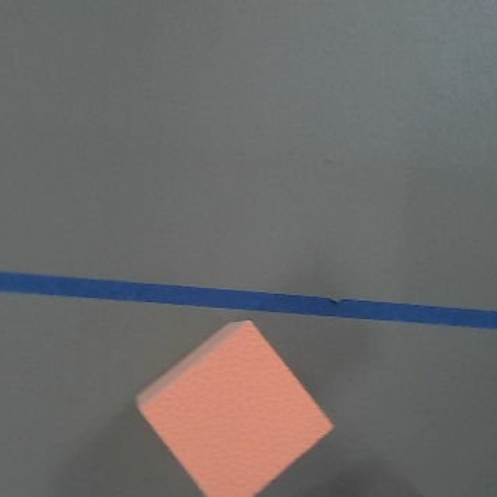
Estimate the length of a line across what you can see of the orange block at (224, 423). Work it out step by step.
True size ≈ 5.9 cm
Endpoints: (179, 459), (289, 372)
Size in the image = sqrt((289 - 179)^2 + (459 - 372)^2) = 140 px
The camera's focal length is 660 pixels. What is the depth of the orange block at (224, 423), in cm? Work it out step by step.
Depth = focal length * true size / size in the image = 660 * 5.9 / 140 = 27.8 cm
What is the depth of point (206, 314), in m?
0.34
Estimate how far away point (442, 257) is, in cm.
36.4
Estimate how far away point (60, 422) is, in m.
0.33
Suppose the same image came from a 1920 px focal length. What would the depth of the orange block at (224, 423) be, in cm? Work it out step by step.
Depth = focal length * true size / size in the image = 1920 * 5.9 / 140 = 80.9 cm
